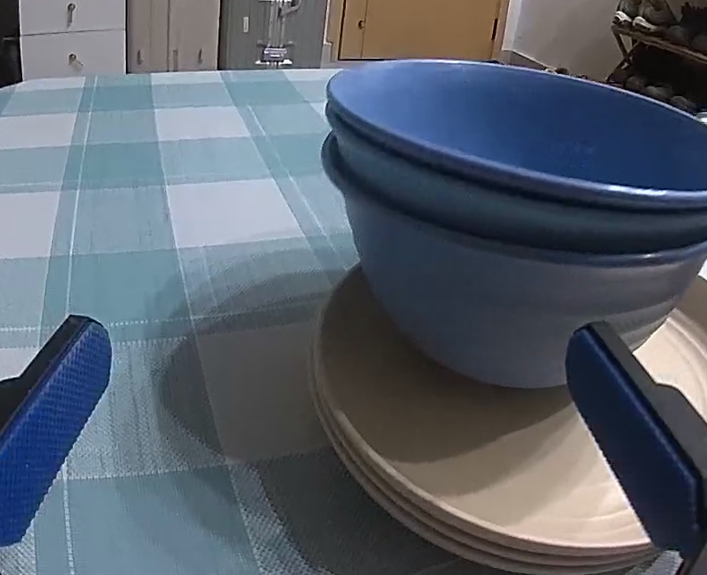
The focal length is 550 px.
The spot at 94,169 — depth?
Close to 16.7 in.
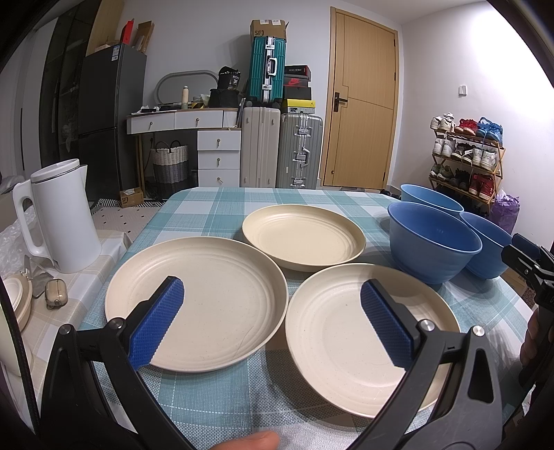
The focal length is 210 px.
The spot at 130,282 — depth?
Close to 9.3 in.
